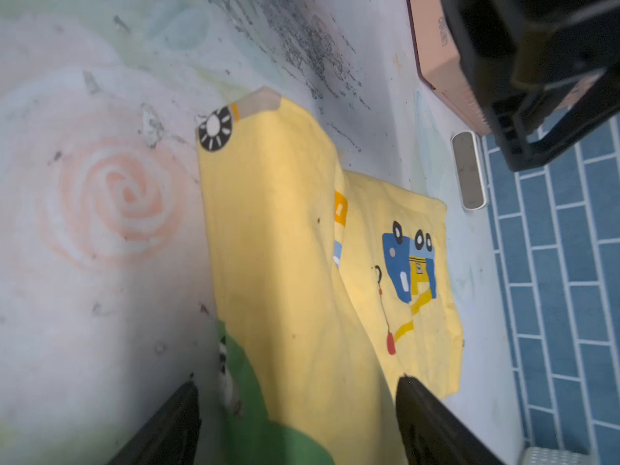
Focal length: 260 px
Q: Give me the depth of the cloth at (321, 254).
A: ~8.9 cm
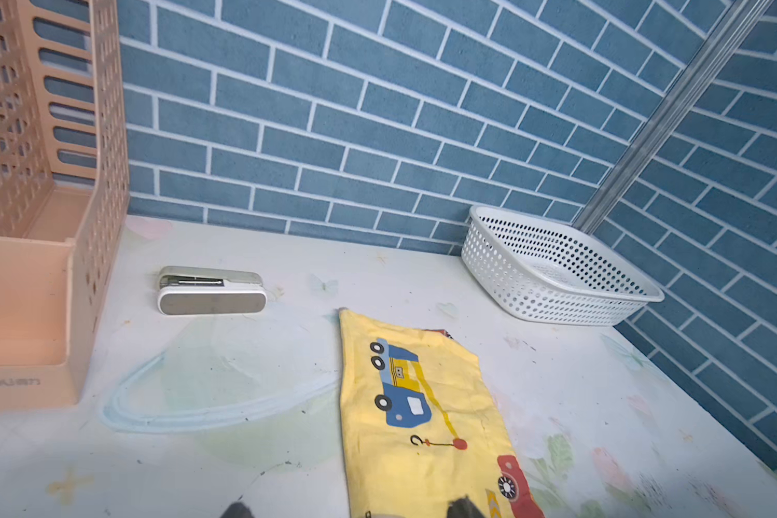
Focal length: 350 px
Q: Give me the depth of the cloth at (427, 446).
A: ~32.3 cm
